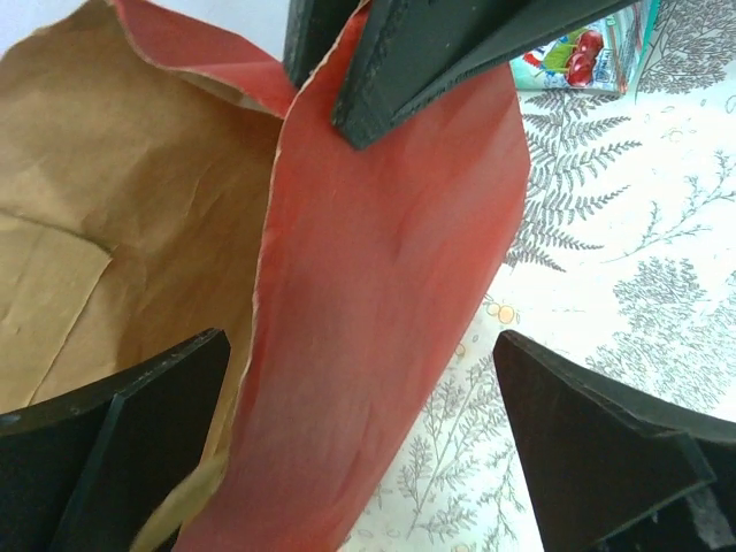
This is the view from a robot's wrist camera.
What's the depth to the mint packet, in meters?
I'd estimate 0.293 m.

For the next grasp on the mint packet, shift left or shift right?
Confirmed: right.

